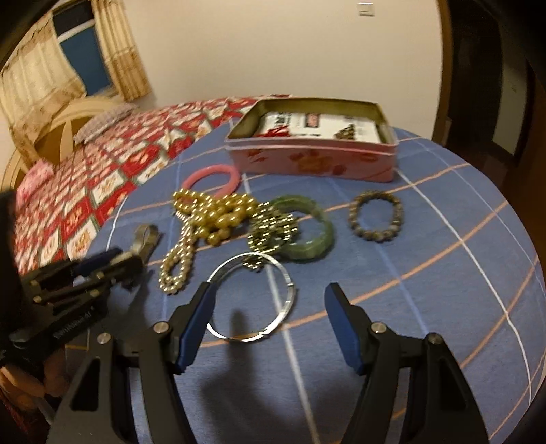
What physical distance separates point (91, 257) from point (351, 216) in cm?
24.7

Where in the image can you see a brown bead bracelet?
(375, 215)

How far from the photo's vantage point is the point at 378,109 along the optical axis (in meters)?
0.239

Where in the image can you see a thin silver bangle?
[289,296]

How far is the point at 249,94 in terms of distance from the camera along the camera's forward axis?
148.8 centimetres

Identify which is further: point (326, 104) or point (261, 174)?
point (326, 104)

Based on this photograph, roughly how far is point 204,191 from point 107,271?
0.488 feet

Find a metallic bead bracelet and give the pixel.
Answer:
(269, 225)

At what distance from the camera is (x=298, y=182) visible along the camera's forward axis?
0.224 m

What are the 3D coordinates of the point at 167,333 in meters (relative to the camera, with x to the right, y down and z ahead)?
(-0.040, 0.040, 0.070)

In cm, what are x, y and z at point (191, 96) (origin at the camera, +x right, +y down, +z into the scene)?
(-84.1, -152.8, 187.3)

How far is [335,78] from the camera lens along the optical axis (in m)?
1.011

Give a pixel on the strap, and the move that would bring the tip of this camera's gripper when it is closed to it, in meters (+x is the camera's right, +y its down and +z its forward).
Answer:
(146, 235), offset (-0.122, -0.034, 0.058)

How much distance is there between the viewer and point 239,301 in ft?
0.475

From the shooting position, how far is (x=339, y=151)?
19.4 centimetres

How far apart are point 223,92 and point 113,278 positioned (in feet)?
6.686

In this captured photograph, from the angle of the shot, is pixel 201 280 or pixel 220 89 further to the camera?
pixel 220 89

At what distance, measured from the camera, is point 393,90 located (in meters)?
0.841

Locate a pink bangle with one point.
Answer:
(210,171)

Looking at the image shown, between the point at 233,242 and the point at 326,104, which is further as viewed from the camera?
the point at 326,104

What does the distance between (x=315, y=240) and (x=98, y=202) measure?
1.256ft

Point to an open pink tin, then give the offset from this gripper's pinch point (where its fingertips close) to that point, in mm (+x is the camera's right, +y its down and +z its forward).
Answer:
[313, 160], offset (50, -115, 83)

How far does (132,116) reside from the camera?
1.106 metres
